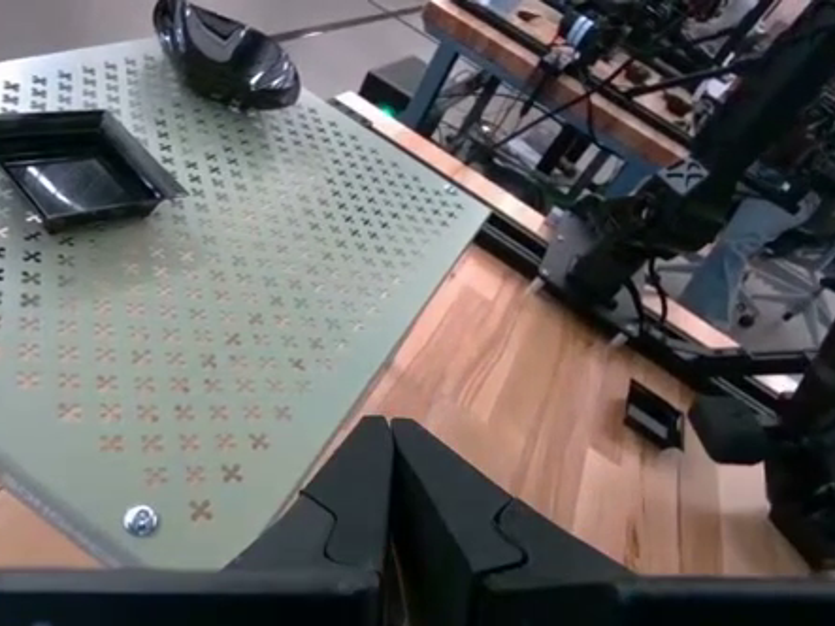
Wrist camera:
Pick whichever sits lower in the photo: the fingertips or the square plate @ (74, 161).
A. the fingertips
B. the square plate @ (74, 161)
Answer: A
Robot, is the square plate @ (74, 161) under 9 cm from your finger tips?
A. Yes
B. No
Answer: B
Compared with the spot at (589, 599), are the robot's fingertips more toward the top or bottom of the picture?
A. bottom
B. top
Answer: B
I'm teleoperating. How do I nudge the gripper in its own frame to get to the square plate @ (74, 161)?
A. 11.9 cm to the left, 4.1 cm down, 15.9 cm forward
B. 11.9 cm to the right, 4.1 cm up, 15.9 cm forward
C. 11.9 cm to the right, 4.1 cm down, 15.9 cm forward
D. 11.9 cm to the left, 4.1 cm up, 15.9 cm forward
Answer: D
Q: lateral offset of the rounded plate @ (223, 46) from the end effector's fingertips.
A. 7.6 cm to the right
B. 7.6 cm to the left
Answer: B
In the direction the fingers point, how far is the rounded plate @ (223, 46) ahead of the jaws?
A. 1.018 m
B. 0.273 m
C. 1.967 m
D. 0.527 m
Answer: B
